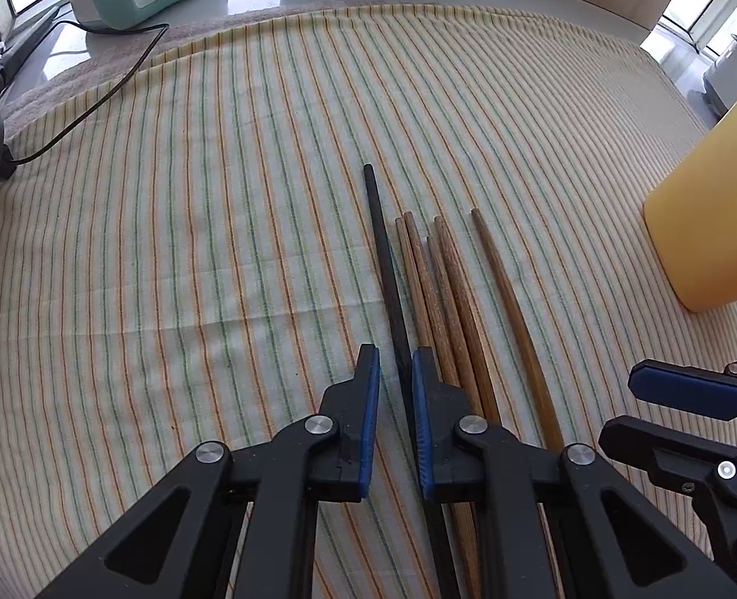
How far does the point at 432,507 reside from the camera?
115mm

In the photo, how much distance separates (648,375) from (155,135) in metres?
0.254

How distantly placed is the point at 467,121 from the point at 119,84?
216 millimetres

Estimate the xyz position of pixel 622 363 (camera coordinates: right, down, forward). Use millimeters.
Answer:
(127, 36, 143)

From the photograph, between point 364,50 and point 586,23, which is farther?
point 586,23

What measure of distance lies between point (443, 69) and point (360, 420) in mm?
213

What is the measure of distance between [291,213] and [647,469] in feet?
0.543

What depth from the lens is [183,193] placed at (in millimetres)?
140

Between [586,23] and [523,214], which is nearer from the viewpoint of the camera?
[523,214]

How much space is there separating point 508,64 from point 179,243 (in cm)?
24.7

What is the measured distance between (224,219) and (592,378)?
181 mm

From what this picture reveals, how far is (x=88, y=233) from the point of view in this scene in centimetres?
12.7

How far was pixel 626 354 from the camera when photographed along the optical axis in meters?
0.145

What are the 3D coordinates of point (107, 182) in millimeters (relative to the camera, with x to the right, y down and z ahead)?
(-134, -55, 136)

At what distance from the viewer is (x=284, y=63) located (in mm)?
173

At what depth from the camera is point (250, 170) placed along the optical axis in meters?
0.149

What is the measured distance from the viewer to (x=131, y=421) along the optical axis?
110mm

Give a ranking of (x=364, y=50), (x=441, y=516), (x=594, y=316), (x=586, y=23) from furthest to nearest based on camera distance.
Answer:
(x=586, y=23) → (x=364, y=50) → (x=594, y=316) → (x=441, y=516)

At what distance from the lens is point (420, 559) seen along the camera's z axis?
109 mm

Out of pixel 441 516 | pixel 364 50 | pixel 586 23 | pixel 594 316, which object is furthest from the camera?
pixel 586 23

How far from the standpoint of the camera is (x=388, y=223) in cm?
14.9

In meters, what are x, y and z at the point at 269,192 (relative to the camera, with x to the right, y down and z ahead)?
(-0.044, -0.046, 0.146)

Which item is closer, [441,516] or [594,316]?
[441,516]
